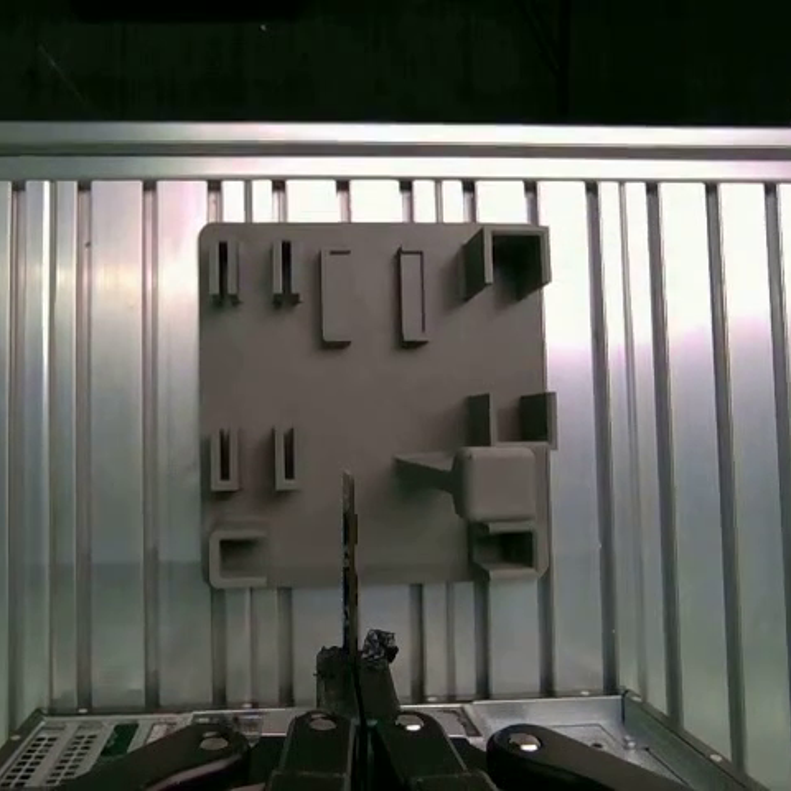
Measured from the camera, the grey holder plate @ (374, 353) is 39.0 cm away.
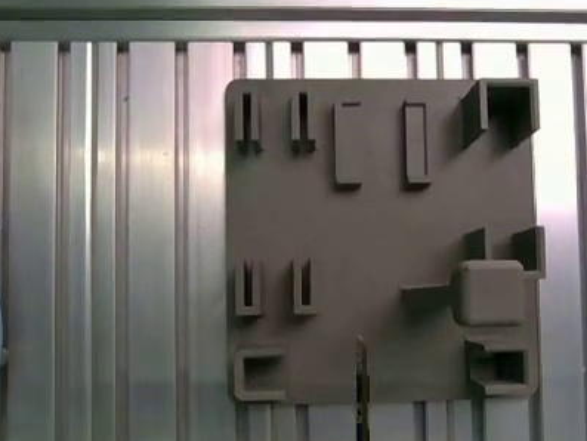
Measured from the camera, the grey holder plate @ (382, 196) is 39.1 cm away.
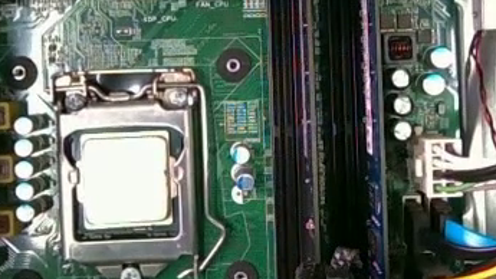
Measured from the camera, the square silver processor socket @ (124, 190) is 19.5 cm away.
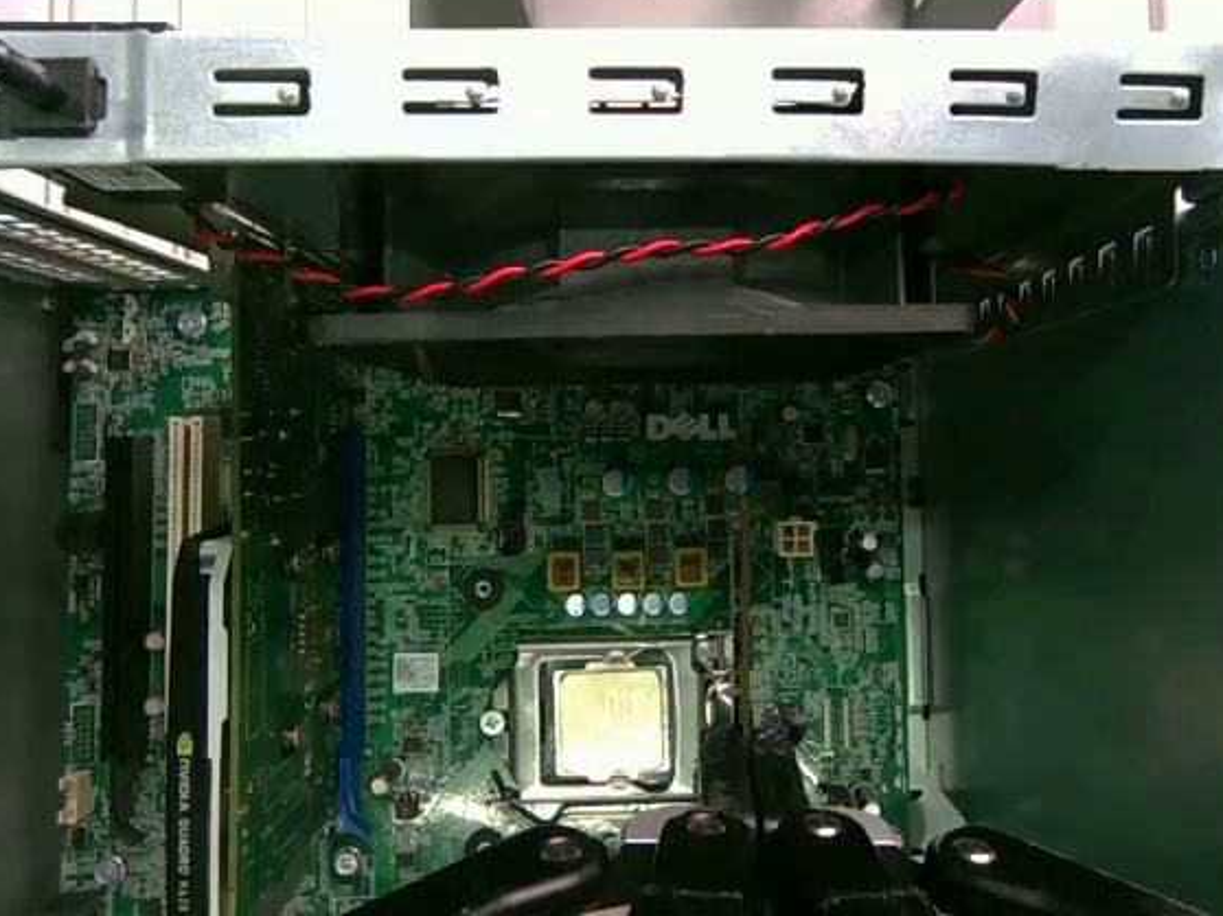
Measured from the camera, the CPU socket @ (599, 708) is 24.7 cm away.
